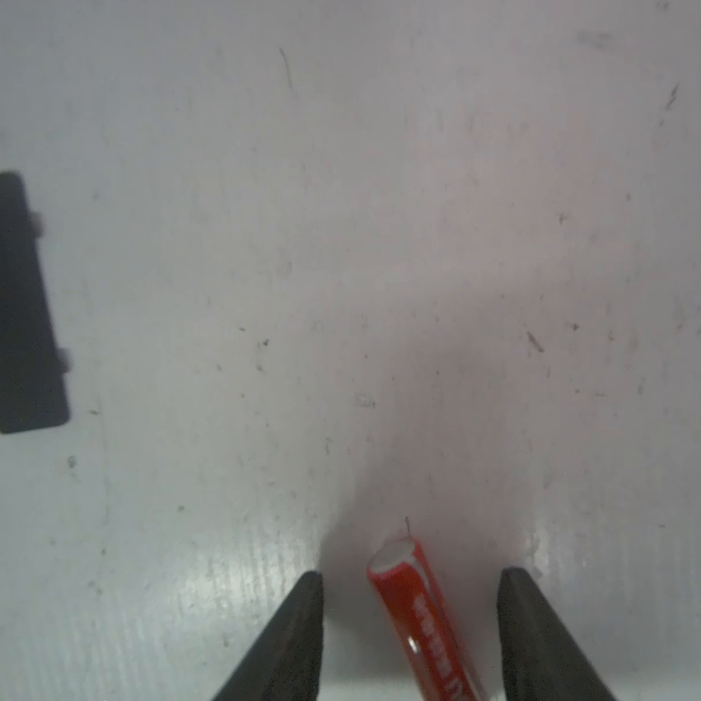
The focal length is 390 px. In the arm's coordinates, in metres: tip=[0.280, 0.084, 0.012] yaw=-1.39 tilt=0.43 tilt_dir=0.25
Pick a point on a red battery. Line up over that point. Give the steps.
Red battery: at (420, 612)
Spot straight below the gripper: (388, 588)
Offset right in the picture ≈ 0.007 m
Offset up in the picture ≈ 0.000 m
Picture right, in the arm's axes = (cos(yaw), sin(yaw)) = (cos(-1.39), sin(-1.39)) = (0.180, -0.984)
Picture up, in the arm's axes = (-sin(yaw), cos(yaw)) = (0.984, 0.180)
Move = offset right × picture right + offset up × picture up = 0.007 × (0.180, -0.984) + 0.000 × (0.984, 0.180) = (0.001, -0.007) m
Target = tip + move = (0.280, 0.084) + (0.001, -0.007) = (0.281, 0.077) m
Length of the move = √(0.001² + (-0.007)²) = 0.007 m
Lined up before moving (within 0.02 m)? 0.007 < 0.02, so yes
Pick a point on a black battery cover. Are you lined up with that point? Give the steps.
Black battery cover: at (1, 304)
Spot straight below the gripper: (388, 588)
Offset right in the picture ≈ -0.092 m
Offset up in the picture ≈ 0.064 m
Picture right, in the arm's axes = (cos(yaw), sin(yaw)) = (cos(-1.39), sin(-1.39)) = (0.180, -0.984)
Picture up, in the arm's axes = (-sin(yaw), cos(yaw)) = (0.984, 0.180)
Move = offset right × picture right + offset up × picture up = -0.092 × (0.180, -0.984) + 0.064 × (0.984, 0.180) = (0.046, 0.102) m
Target = tip + move = (0.280, 0.084) + (0.046, 0.102) = (0.326, 0.186) m
Length of the move = √(0.046² + 0.102²) = 0.112 m
Lined up (within 0.02 m)? 0.112 ≥ 0.02, so no
